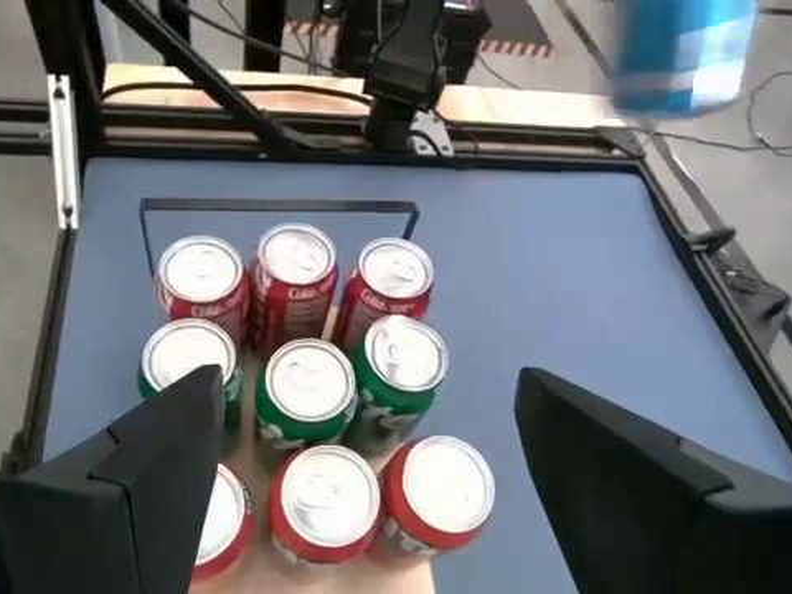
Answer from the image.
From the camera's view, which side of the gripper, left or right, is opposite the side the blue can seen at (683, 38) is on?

Left.

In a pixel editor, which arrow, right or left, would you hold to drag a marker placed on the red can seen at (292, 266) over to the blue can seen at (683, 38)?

Right.

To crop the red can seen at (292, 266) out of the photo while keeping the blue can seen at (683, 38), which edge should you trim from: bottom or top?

Bottom.

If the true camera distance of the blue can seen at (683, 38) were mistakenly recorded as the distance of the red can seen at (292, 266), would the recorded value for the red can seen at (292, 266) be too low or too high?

Too low.

